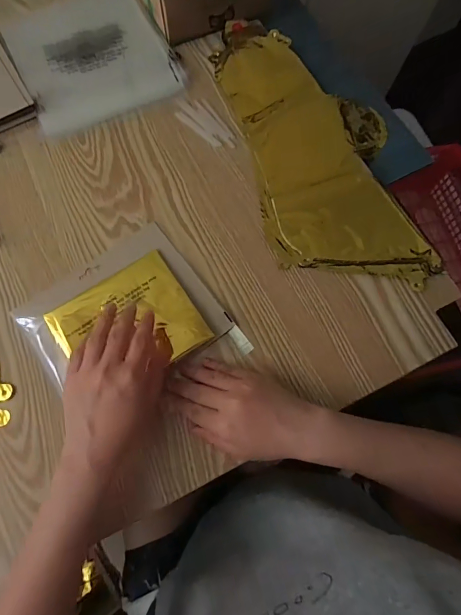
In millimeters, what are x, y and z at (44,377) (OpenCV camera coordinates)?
(-197, 73, 397)

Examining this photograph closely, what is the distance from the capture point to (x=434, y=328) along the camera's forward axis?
0.427m

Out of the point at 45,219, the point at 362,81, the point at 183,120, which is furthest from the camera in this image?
the point at 362,81

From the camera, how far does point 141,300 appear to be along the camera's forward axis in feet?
1.363

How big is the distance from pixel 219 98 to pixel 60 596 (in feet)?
1.863

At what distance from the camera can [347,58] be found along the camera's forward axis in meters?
0.551

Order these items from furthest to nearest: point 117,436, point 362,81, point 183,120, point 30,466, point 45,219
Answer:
1. point 362,81
2. point 183,120
3. point 45,219
4. point 30,466
5. point 117,436

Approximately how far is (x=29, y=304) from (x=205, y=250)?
0.210m

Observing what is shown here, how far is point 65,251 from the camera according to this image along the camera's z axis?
43.9cm

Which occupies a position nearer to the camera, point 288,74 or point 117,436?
point 117,436

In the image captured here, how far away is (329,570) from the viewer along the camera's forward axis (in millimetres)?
264

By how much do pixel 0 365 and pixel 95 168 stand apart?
0.263 metres

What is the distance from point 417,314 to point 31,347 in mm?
429

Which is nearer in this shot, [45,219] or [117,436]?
[117,436]

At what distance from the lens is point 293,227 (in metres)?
0.455

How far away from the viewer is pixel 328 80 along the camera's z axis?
59.1 cm

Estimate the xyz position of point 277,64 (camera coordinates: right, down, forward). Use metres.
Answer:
(0.069, -0.357, 0.527)

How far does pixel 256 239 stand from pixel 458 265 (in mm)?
680

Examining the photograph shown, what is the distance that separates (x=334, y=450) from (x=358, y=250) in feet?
0.753

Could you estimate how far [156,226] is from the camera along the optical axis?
1.477 feet

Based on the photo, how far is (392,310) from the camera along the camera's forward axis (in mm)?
433

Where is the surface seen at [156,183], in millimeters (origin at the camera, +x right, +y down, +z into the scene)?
(-95, -159, 468)

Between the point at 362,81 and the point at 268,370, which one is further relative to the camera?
the point at 362,81
